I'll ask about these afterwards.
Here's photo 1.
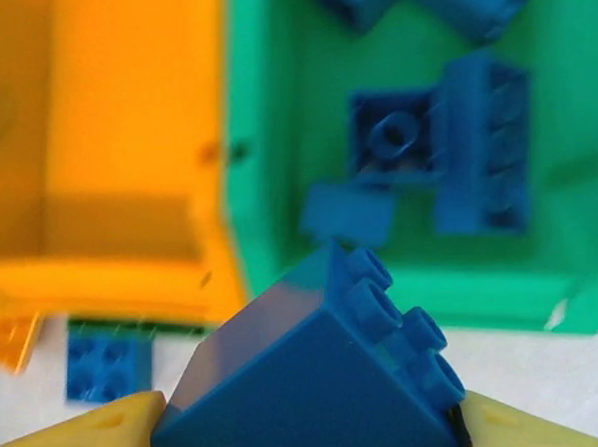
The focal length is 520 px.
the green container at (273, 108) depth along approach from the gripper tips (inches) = 4
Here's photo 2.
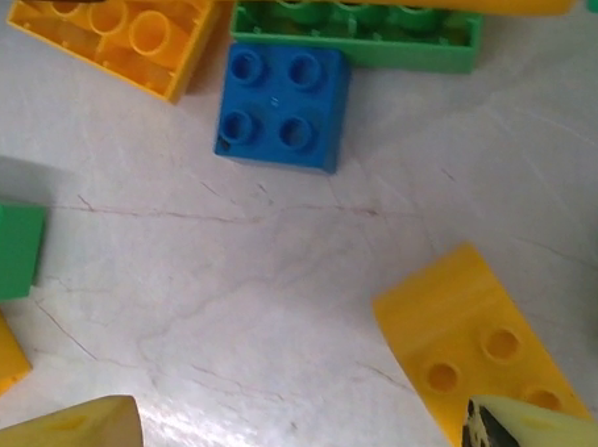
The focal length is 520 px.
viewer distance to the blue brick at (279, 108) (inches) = 5
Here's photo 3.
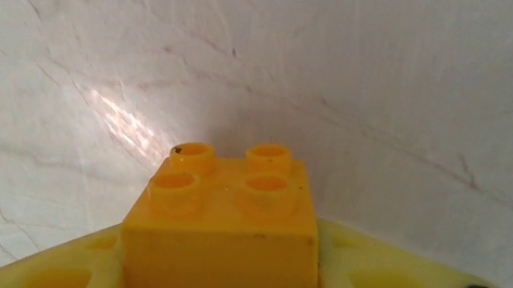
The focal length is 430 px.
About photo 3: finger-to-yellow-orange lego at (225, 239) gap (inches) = 1
